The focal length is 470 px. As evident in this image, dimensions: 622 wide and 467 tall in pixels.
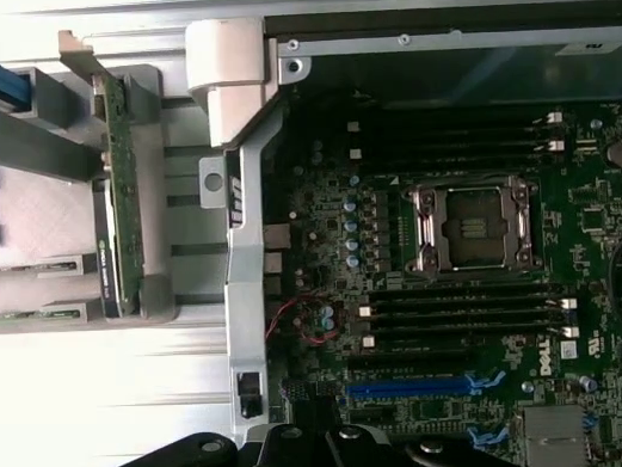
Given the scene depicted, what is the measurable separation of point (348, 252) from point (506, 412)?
0.558 feet

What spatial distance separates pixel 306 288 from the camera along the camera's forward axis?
358mm

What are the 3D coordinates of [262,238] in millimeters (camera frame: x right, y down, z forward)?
(-23, 2, 223)

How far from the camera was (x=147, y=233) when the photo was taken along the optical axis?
36.7cm

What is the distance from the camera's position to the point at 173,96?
0.376 m

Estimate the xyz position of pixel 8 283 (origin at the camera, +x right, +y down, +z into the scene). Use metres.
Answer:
(-0.241, 0.040, 0.361)

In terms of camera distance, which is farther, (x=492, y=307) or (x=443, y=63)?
(x=492, y=307)

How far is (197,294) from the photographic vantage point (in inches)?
14.70

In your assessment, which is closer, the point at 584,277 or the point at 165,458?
the point at 165,458

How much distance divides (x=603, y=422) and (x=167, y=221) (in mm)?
368

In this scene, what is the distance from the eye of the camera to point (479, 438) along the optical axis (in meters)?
0.352

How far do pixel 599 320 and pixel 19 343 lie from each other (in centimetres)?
45.6

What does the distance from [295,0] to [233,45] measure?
205 millimetres

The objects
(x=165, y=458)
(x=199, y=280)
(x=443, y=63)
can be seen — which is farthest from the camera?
(x=199, y=280)

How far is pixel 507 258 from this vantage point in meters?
0.357

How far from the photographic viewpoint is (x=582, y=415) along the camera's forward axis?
1.182 feet

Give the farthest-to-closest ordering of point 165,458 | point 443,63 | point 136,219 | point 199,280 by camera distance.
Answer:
point 199,280 > point 136,219 > point 443,63 > point 165,458

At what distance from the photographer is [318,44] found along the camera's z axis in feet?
0.690

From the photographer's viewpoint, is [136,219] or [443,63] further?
[136,219]

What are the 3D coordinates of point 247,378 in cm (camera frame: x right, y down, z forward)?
(-2.8, 6.4, 21.0)

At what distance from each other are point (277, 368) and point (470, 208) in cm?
18.5

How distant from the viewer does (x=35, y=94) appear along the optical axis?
326mm

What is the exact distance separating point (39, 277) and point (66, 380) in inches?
3.50
